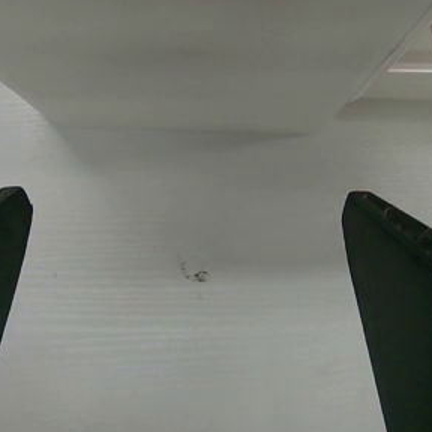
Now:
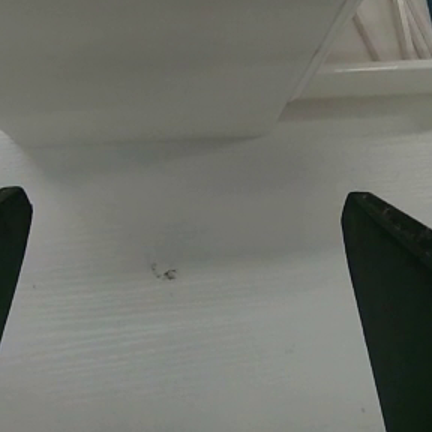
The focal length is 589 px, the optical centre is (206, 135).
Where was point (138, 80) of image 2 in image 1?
[183, 67]
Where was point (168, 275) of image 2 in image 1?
[198, 276]
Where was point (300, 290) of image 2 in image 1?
[341, 307]
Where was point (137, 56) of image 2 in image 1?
[183, 41]
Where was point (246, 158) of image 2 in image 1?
[293, 157]
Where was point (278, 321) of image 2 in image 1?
[313, 338]
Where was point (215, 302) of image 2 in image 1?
[246, 311]
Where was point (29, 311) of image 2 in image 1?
[48, 300]
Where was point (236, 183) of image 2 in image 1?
[280, 184]
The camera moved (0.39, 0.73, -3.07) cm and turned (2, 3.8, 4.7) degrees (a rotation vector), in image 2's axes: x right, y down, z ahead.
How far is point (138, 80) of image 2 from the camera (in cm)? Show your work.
Match in image 1: (183, 67)
Lens distortion: small
Corrected for the turn = (183, 67) rotated by (-2, -3.8, -4.7) degrees = (139, 91)
Disparity in y = 91 − 80 = 11 px
Pixels from centre = 91 − 135 = -44 px
Depth = (focal length × move down − pixels from centre × move ahead) / disparity = (589 × 0.73 − (-44) × (-3.07)) / 11 = (429.97 − 135.08) / 11 = 294.89 / 11 = 26.8 cm
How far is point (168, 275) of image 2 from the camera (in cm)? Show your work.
Match in image 1: (198, 276)
Lens distortion: small
Corrected for the turn = (198, 276) rotated by (-2, -3.8, -4.7) degrees = (171, 300)
Disparity in y = 300 − 275 = 25 px
Pixels from centre = 300 − 135 = 165 px
Depth = (focal length × move down − pixels from centre × move ahead) / disparity = (589 × 0.73 − 165 × (-3.07)) / 25 = (429.97 − (-506.55)) / 25 = 936.52 / 25 = 37.5 cm
